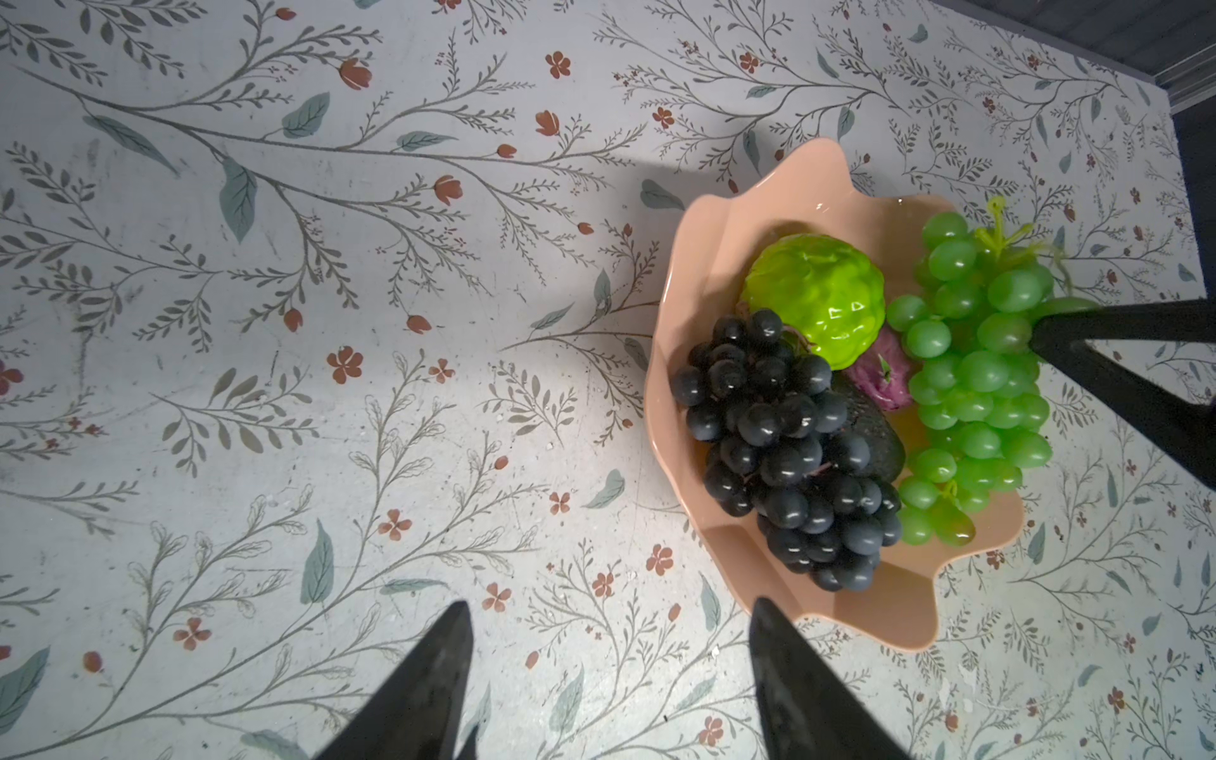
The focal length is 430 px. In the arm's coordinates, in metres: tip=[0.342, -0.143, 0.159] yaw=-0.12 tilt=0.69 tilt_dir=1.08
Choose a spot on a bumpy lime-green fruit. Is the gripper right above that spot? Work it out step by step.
Bumpy lime-green fruit: pixel (812, 278)
Spot straight below the gripper: (527, 529)
Error right in the picture ≈ 0.132 m
Error up in the picture ≈ 0.120 m
Picture right, in the arm's axes = (cos(yaw), sin(yaw)) = (cos(-0.12), sin(-0.12)) = (0.993, -0.120)
Picture up, in the arm's axes = (-sin(yaw), cos(yaw)) = (0.120, 0.993)
Move = error right × picture right + error up × picture up = 0.132 × (0.993, -0.120) + 0.120 × (0.120, 0.993) = (0.145, 0.103) m
Goal = tip + move = (0.342, -0.143) + (0.145, 0.103) = (0.487, -0.040) m
Distance to move = √(0.145² + 0.103²) = 0.178 m
Lined up (within 0.02 m)? 0.178 ≥ 0.02, so no
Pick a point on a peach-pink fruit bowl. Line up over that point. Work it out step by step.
Peach-pink fruit bowl: pixel (804, 199)
Spot straight below the gripper: (527, 529)
Error right in the picture ≈ 0.150 m
Error up in the picture ≈ 0.176 m
Picture right, in the arm's axes = (cos(yaw), sin(yaw)) = (cos(-0.12), sin(-0.12)) = (0.993, -0.120)
Picture up, in the arm's axes = (-sin(yaw), cos(yaw)) = (0.120, 0.993)
Move = error right × picture right + error up × picture up = 0.150 × (0.993, -0.120) + 0.176 × (0.120, 0.993) = (0.170, 0.157) m
Goal = tip + move = (0.342, -0.143) + (0.170, 0.157) = (0.512, 0.014) m
Distance to move = √(0.170² + 0.157²) = 0.231 m
Lined up already (within 0.02 m)? 0.231 ≥ 0.02, so no
